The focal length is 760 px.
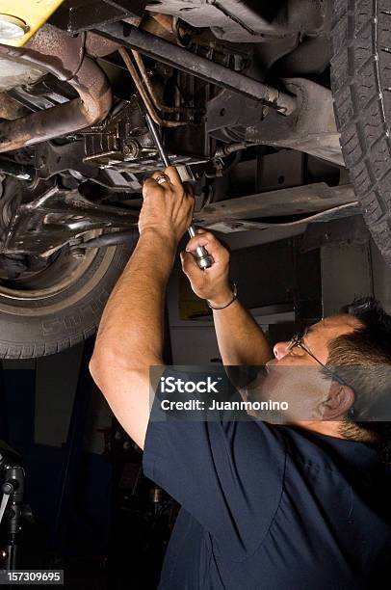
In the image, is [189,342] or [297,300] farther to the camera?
[189,342]

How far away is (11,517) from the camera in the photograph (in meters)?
3.02

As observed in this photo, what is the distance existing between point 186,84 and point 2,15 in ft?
2.67

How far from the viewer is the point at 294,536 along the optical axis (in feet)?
4.10

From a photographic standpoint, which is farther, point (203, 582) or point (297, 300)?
point (297, 300)

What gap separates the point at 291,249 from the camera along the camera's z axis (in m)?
3.43

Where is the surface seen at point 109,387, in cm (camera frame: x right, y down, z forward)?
(-15, 16, 133)

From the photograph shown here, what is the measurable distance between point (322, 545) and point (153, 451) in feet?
1.08

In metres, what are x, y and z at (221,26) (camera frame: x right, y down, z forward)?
(0.06, -0.56, 1.59)

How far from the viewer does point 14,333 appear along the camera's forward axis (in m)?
2.79

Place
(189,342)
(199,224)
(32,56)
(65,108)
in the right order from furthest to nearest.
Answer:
(189,342) → (199,224) → (65,108) → (32,56)

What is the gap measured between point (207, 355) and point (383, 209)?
152 inches

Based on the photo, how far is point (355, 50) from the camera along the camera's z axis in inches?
51.4

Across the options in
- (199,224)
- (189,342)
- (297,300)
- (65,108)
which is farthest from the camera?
(189,342)

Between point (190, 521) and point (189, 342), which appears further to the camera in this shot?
point (189, 342)

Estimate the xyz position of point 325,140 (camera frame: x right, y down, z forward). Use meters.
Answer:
(0.29, -0.34, 1.68)

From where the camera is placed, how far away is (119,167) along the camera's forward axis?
2057mm

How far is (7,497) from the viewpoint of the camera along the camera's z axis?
9.85 ft

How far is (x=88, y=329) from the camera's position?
2902mm

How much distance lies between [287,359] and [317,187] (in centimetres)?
74

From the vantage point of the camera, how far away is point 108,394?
4.42 ft

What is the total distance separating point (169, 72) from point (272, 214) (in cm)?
58

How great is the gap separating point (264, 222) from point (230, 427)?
128 centimetres
